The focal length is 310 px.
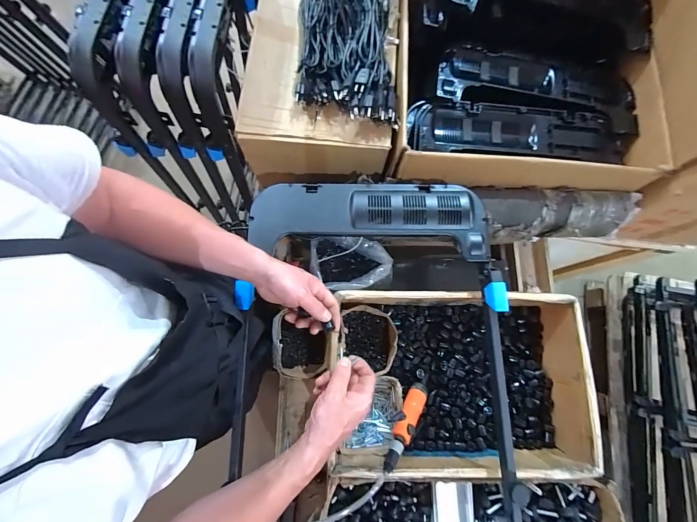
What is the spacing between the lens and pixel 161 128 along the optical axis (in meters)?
0.666

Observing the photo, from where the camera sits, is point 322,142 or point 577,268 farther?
point 577,268

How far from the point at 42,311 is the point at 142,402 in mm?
114

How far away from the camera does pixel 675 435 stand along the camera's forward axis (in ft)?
3.501

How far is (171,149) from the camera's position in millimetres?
724

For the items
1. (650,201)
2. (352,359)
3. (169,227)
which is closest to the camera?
(169,227)

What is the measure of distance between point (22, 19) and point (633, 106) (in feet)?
7.407

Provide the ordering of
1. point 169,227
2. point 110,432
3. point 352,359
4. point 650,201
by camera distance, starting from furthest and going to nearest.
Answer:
point 650,201
point 352,359
point 169,227
point 110,432

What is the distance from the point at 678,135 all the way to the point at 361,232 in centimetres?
72.2

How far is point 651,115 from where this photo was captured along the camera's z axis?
711mm

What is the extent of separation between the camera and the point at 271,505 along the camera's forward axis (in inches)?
14.72

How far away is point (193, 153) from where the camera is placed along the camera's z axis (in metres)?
0.752

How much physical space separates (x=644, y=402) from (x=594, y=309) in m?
0.402

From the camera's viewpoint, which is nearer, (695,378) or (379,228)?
(379,228)

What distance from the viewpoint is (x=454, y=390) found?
72.2cm

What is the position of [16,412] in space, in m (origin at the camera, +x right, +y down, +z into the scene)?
(-0.223, 0.102, 0.207)

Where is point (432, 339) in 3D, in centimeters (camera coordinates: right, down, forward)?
(20.8, 19.4, 76.3)

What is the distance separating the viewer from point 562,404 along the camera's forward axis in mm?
677

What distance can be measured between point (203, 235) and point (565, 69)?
92.2 cm

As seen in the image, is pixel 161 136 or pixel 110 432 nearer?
pixel 110 432

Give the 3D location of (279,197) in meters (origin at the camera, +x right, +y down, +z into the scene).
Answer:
(-0.143, -0.131, 0.640)

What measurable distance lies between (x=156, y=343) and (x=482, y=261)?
548mm

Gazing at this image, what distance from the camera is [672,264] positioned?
1.525m
